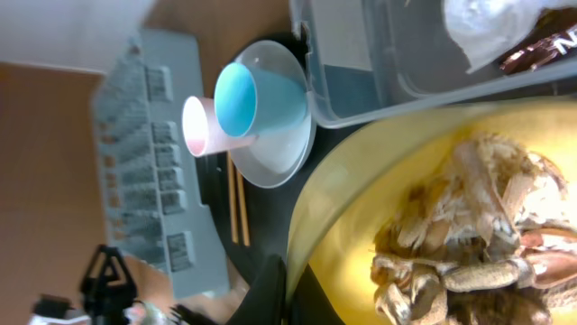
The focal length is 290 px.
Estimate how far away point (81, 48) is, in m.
0.86
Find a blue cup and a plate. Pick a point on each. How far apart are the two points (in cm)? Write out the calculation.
Blue cup: pixel (259, 98), depth ≈ 27.9 cm
Plate: pixel (269, 161), depth ≈ 40.7 cm
Difference in the image plane ≈ 5.9 cm
Depth difference = 40.7 − 27.9 = 12.8 cm
Straight-line distance = √(difference in the image plane² + depth difference²) = √(5.9² + 12.8²) = 14.1 cm
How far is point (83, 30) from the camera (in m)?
0.77
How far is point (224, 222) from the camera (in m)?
0.51
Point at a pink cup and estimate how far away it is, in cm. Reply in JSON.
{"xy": [207, 140], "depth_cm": 35.7}
